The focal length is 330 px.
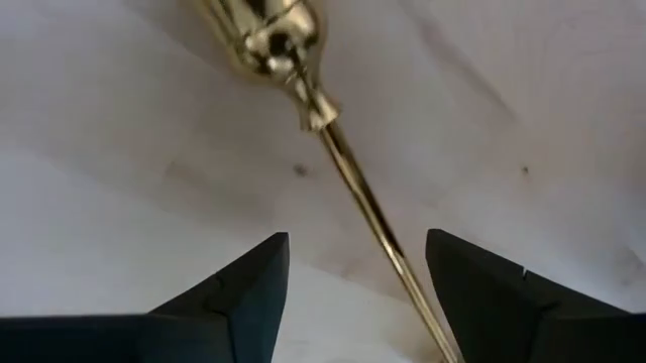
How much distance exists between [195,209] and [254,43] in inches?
2.26

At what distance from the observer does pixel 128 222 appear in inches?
4.08

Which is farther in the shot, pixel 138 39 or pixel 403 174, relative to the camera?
pixel 403 174

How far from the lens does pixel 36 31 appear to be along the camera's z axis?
2.91 inches

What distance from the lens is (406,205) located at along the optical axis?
13.0cm

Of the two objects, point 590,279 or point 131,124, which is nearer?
point 131,124

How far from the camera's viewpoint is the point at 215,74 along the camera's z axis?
88 millimetres

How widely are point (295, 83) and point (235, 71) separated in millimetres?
17

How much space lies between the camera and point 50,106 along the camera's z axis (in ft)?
0.27

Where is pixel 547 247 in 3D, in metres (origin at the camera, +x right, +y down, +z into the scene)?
(0.117, 0.033, 0.171)

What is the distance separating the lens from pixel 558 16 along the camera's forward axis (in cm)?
10.5

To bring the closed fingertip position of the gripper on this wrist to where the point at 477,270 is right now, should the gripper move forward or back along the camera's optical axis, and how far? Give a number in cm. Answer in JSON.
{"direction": "back", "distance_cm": 3.4}

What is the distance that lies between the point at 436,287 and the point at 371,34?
7.7 centimetres

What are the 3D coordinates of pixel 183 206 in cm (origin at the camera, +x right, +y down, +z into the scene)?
(-4.6, 0.7, 10.6)

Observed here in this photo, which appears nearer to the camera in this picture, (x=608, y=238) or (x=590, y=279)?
(x=608, y=238)

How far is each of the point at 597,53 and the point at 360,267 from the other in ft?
0.39

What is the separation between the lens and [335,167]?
113 mm

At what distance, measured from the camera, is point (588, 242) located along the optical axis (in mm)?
179

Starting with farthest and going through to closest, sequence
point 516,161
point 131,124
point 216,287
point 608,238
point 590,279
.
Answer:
point 590,279 → point 608,238 → point 516,161 → point 131,124 → point 216,287

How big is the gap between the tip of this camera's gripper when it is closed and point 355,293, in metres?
0.05

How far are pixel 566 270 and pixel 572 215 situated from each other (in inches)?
1.84

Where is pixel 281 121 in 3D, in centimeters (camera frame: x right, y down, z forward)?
(-1.4, -1.9, 10.0)

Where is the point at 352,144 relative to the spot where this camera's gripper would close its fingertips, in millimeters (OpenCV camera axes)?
(-1, -33, 0)

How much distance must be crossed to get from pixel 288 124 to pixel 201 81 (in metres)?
0.03

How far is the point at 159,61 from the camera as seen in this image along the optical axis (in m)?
0.08

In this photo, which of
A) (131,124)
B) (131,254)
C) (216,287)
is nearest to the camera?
(216,287)

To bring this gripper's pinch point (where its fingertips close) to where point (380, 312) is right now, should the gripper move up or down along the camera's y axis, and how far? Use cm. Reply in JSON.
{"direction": "down", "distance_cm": 4.4}
